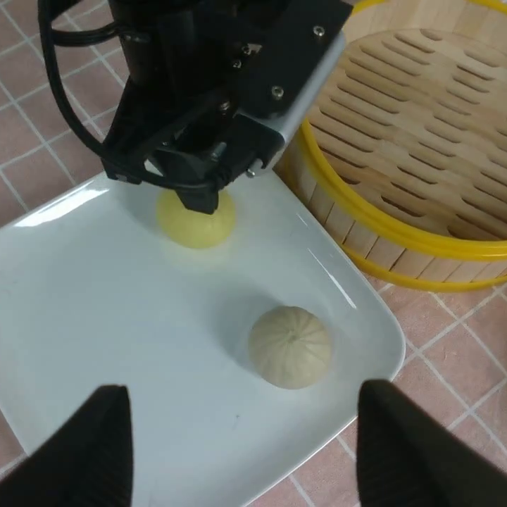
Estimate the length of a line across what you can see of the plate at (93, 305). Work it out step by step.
Physical span ≈ 24.6 cm
Edges: (16, 437), (324, 231)
Apparent span = √((324 - 16)² + (437 - 231)²) = 371 px
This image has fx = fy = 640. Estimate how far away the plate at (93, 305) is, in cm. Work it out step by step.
Depth = focal length × physical span / apparent span = 640 × 24.6 / 371 = 42.4 cm
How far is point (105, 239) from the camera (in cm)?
46.2
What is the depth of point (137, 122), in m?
0.34
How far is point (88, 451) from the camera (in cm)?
9.0
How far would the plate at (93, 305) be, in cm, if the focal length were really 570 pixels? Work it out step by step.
Depth = focal length × physical span / apparent span = 570 × 24.6 / 371 = 37.8 cm
